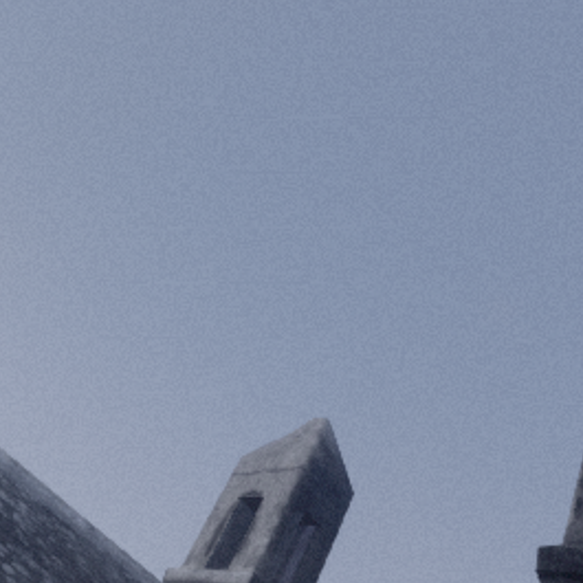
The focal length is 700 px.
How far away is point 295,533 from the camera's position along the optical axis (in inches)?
416

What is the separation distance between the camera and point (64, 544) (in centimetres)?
757

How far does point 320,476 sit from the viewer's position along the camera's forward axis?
35.0ft

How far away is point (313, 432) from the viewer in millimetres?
11582

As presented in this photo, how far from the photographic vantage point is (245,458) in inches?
458

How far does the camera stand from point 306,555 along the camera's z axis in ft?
33.0

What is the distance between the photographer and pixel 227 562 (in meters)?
10.3

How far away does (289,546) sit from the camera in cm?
1039
